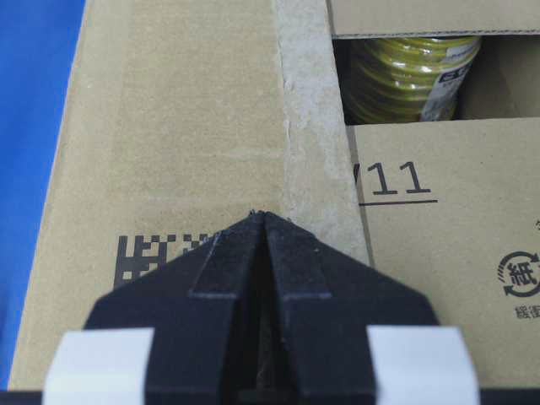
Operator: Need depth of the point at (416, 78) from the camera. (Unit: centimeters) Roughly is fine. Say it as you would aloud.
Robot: Twenty-three centimetres
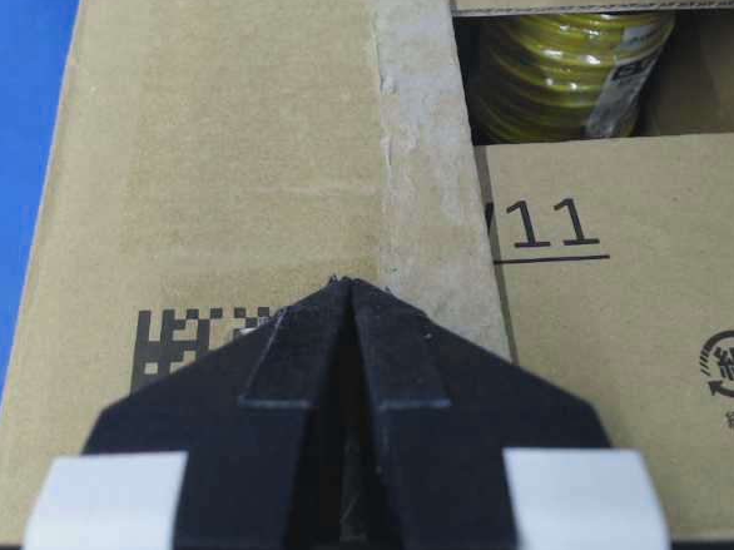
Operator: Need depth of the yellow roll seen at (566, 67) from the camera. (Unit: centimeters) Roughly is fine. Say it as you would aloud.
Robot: Twenty-three centimetres
